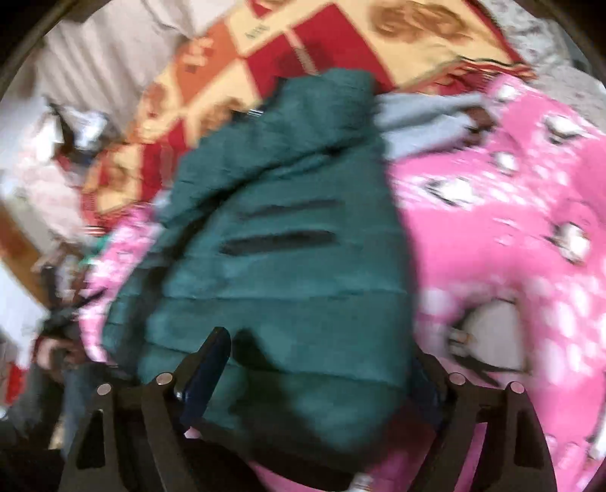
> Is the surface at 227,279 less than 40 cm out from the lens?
yes
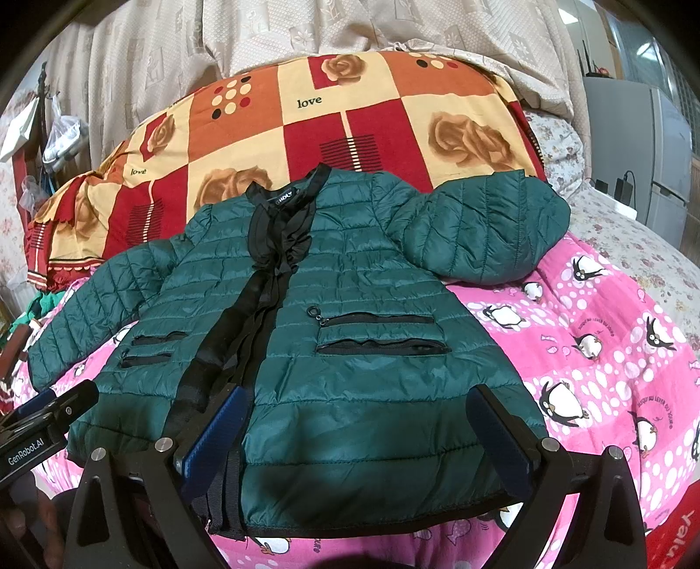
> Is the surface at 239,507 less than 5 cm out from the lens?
no
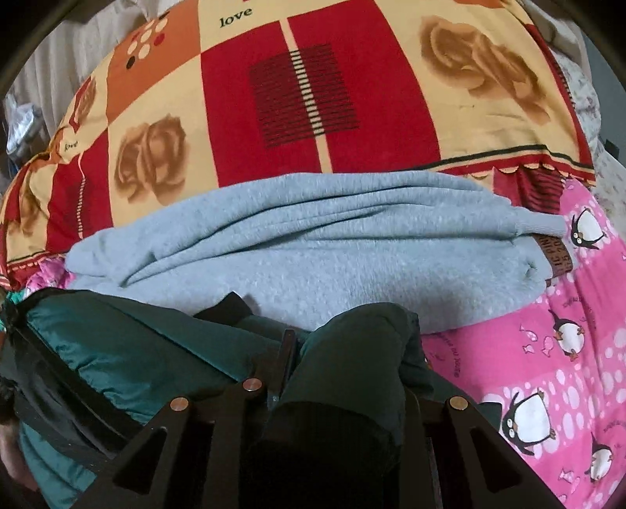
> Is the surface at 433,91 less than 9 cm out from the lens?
no
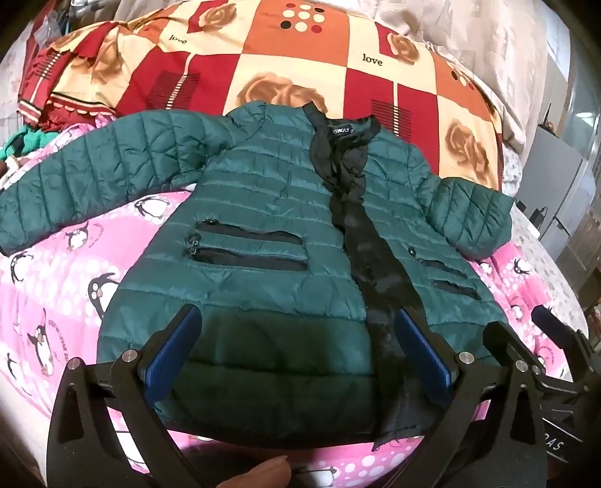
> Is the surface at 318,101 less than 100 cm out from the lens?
yes
